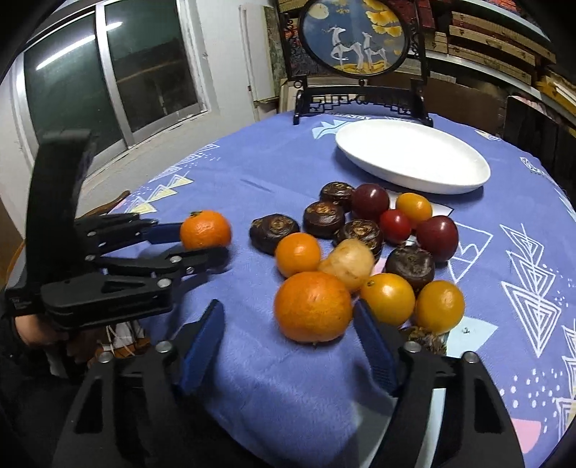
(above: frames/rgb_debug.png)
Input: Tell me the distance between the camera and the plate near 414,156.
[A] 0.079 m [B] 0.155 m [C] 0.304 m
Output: C
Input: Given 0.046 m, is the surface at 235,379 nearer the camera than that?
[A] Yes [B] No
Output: B
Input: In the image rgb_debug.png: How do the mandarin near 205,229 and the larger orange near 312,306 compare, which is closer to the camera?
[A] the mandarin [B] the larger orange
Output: B
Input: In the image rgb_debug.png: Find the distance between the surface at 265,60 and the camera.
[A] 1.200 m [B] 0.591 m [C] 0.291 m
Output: A
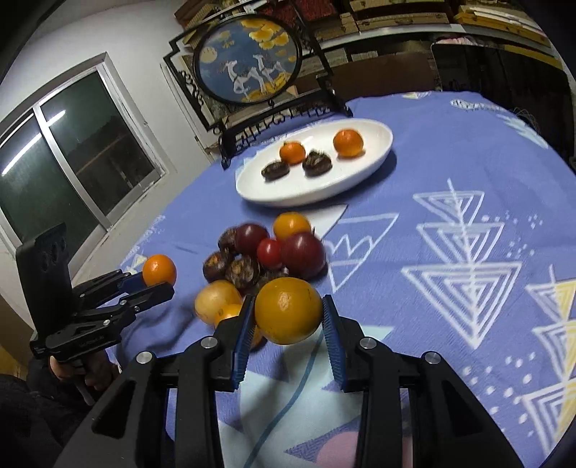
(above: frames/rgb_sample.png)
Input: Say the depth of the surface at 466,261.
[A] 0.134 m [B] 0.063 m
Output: A
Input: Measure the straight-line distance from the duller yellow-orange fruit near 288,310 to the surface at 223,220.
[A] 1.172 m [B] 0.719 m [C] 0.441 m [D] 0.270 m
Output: D
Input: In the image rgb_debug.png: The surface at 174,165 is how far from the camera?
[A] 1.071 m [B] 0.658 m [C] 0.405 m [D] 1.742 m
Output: C
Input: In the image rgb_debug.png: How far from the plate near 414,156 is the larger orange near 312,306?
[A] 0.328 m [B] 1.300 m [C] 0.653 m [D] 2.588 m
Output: A
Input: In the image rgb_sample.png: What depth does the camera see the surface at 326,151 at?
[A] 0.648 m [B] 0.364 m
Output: B
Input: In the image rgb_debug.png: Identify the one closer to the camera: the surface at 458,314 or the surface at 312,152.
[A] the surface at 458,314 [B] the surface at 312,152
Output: A
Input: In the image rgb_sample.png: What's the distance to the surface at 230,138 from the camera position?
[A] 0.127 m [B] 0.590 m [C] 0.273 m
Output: B
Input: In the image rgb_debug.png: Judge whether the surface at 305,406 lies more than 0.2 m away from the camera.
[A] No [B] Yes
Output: A
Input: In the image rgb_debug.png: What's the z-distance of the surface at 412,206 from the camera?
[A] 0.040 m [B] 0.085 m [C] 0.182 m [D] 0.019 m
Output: C
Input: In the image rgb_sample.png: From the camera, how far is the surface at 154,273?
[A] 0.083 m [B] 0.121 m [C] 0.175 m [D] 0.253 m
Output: C
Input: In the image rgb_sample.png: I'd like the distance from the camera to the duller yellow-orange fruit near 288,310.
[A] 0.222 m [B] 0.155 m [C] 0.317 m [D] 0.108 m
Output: D
